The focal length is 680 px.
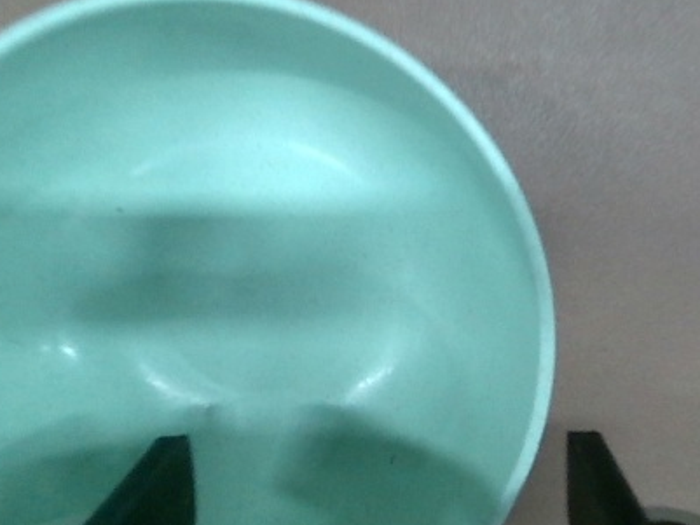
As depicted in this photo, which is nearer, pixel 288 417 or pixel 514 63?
pixel 514 63

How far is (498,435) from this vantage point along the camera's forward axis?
0.146m

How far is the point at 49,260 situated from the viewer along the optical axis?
0.172 metres

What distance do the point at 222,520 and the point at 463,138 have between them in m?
0.111

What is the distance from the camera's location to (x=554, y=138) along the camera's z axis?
162 mm

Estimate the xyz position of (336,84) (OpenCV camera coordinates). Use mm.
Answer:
(-3, -40, 150)

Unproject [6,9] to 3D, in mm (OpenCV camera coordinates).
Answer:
(-84, -62, 169)

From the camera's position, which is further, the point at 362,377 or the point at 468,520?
the point at 362,377

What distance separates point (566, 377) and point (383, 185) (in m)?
0.068

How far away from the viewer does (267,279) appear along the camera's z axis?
0.180 metres

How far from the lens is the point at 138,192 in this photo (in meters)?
0.173

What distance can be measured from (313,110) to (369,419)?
7.9 centimetres

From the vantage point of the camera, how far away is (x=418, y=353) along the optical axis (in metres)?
0.172

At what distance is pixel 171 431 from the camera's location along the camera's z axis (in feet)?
0.601

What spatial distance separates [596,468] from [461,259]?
0.179 feet

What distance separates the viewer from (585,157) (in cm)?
16.2

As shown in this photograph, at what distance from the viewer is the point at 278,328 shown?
18.2 cm

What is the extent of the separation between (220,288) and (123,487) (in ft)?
0.191

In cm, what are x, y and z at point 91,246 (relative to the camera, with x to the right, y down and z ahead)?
(-6.3, -0.4, 17.5)

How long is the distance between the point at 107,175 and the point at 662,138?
13.7 cm

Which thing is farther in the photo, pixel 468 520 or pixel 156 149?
pixel 156 149
